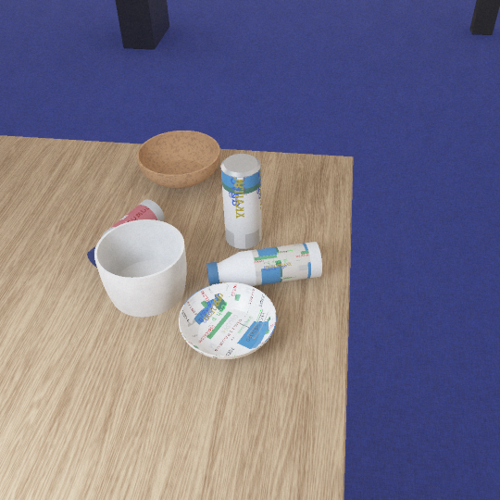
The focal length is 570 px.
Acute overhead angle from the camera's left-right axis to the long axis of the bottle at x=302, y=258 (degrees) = 10 deg
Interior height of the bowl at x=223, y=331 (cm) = 2.7 cm
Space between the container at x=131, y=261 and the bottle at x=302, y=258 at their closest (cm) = 2.7 cm
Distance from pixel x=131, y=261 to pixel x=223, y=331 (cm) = 18.0 cm
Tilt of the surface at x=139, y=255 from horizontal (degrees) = 82 deg
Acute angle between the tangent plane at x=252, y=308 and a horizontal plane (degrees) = 44 deg
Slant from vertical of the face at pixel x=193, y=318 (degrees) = 43 deg
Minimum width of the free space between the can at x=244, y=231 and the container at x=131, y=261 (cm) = 8.0 cm
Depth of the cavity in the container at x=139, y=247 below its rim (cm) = 6.7 cm
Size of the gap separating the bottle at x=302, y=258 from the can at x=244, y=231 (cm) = 3.7 cm
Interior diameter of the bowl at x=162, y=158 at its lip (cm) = 13.0 cm
